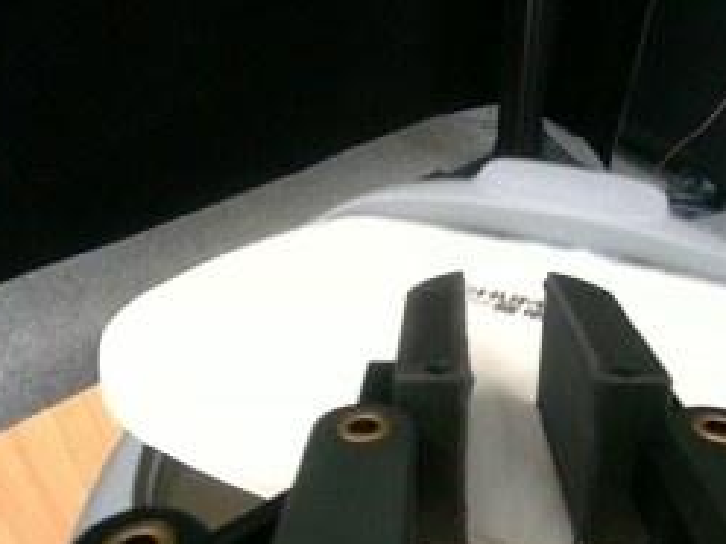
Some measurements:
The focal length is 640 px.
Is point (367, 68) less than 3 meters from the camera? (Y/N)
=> Y
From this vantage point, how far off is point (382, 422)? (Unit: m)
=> ~0.07 meters
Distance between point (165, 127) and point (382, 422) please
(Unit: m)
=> ~1.28 meters
